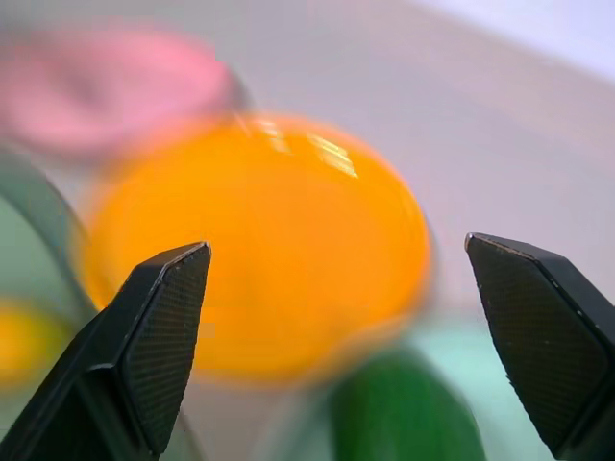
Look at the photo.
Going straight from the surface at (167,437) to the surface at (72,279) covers 15.9 centimetres.
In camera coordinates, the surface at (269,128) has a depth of 29.5 centimetres.
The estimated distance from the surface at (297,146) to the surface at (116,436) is 25.2 centimetres.
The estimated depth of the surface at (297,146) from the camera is 29.2 centimetres.
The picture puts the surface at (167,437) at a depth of 7.2 centimetres.
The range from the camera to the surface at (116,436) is 6.1 centimetres.
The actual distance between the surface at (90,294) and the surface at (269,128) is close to 17.3 centimetres.
